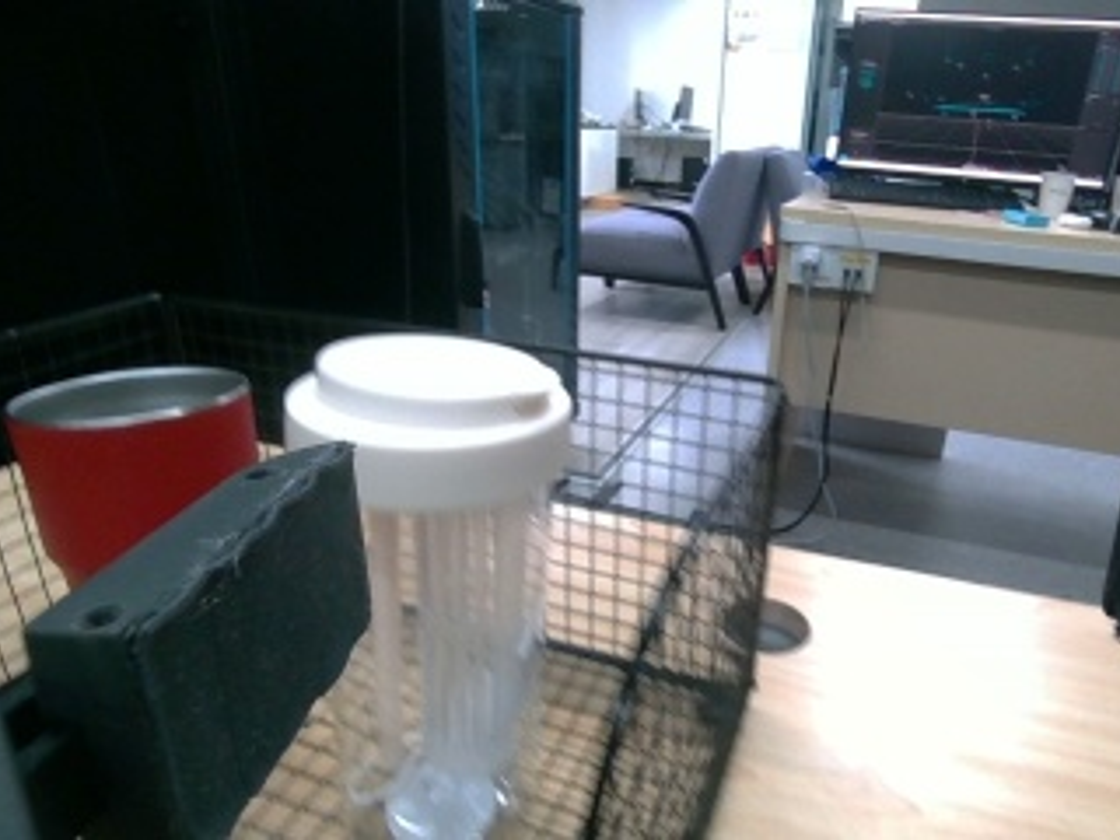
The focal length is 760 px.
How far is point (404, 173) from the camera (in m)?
1.287
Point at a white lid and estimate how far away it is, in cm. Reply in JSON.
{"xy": [446, 407], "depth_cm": 21.4}
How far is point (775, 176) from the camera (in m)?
3.486
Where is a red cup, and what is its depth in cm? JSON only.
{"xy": [134, 439], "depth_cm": 28.4}
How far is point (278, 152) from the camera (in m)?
1.340
